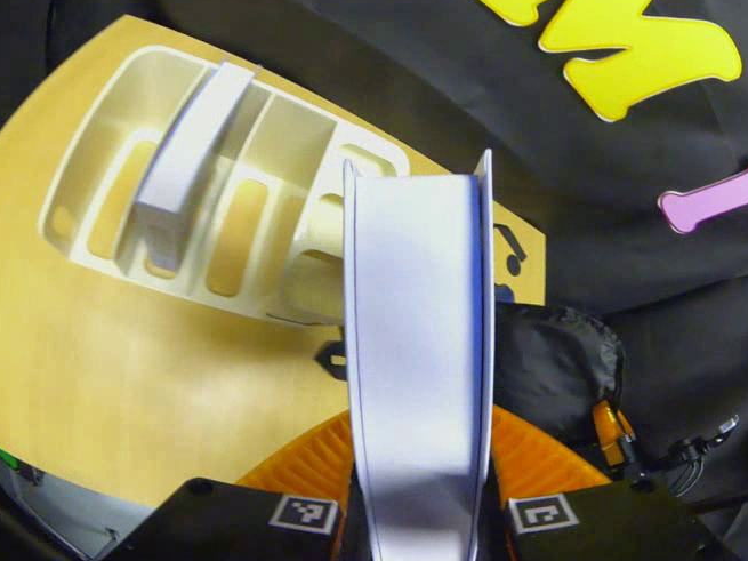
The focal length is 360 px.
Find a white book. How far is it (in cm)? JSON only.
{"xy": [419, 342], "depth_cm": 9.6}
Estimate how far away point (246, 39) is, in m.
0.427
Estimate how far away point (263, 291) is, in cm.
43.8
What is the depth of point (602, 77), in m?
0.416
